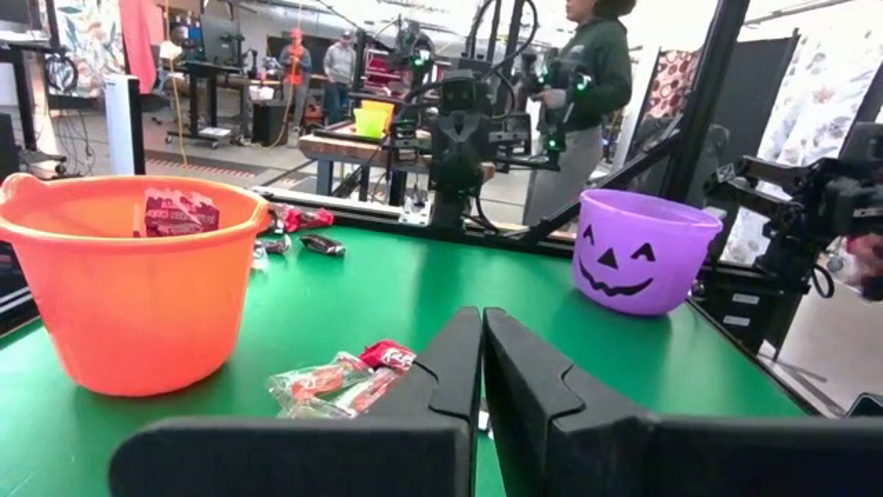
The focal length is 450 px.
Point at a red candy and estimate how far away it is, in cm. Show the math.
Position in the image: (181, 211)
Endpoints: (145, 212), (218, 212)
Apparent size = 218 − 145 = 73 px
Actual size ≈ 6.0 cm
Depth = focal length × actual size ÷ apparent size = 450 × 6.0 ÷ 73 = 37.0 cm
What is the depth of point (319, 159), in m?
1.743
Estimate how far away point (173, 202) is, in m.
0.384
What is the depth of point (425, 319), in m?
0.489
